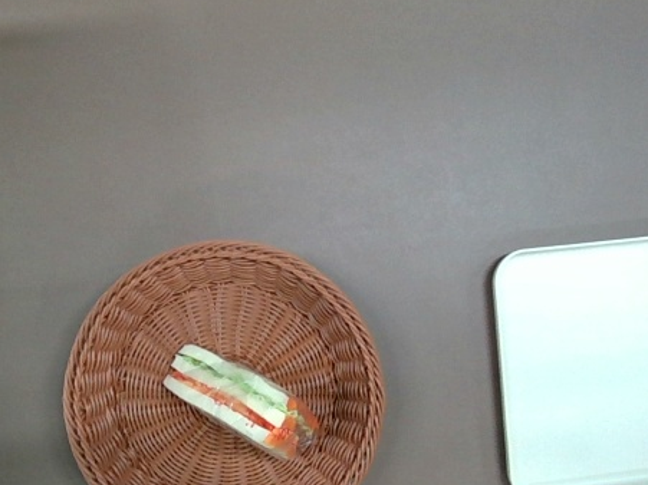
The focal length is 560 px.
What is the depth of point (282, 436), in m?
0.45
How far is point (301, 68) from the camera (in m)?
0.56
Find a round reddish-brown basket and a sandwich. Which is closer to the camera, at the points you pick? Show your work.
Round reddish-brown basket: at (140, 459), depth: about 55.0 cm
Sandwich: at (242, 402), depth: about 46.4 cm
Comparison: 46.4 < 55.0
Closer: sandwich
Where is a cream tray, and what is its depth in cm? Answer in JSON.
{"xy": [612, 373], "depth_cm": 58.3}
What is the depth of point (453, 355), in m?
0.58
